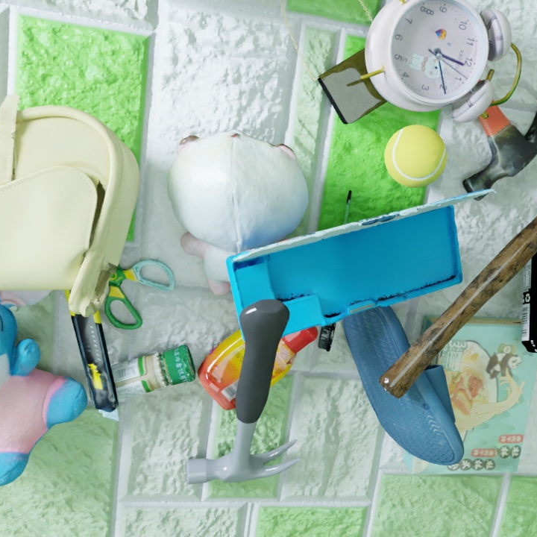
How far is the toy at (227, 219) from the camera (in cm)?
68.7
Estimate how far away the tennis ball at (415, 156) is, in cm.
72.1
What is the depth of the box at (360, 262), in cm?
65.3
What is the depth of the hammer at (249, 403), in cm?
69.7
